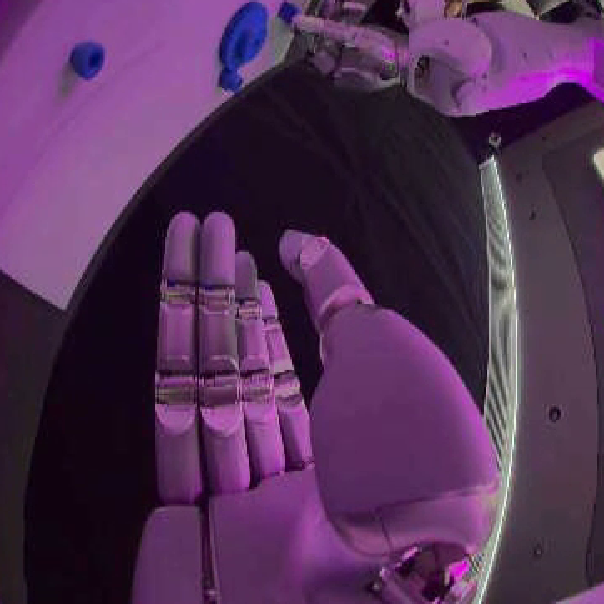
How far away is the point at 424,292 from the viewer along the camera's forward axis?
93.6 centimetres

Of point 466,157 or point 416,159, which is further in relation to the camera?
point 466,157

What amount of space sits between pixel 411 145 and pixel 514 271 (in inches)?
48.91

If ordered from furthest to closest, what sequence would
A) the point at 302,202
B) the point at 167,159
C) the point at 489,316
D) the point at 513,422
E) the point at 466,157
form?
the point at 466,157 > the point at 489,316 > the point at 513,422 > the point at 302,202 > the point at 167,159

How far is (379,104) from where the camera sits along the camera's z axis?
3.491 feet

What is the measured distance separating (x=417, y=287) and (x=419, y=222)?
0.982ft

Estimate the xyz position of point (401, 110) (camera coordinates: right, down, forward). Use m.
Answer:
(0.604, -1.008, 1.177)

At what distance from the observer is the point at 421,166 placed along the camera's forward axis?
114.2 cm

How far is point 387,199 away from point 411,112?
845 mm

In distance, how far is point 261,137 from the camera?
0.677 meters

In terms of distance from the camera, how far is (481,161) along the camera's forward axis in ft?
6.438

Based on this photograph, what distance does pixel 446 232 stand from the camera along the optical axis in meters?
1.140

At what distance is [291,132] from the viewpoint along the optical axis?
2.428 ft

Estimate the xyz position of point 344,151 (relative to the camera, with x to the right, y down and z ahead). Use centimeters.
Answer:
(16.5, -50.6, 85.1)

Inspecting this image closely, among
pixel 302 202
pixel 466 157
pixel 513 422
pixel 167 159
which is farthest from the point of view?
pixel 466 157

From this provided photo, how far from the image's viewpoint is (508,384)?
1.076m

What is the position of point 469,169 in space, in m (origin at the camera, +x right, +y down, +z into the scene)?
(1.579, -1.093, 1.670)

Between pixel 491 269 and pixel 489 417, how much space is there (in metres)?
0.975

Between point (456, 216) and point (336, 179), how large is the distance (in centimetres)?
102.4

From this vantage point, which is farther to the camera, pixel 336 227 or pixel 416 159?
pixel 416 159

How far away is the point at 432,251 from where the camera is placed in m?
1.027

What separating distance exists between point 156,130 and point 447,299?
4.117 ft

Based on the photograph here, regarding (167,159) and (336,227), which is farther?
(336,227)
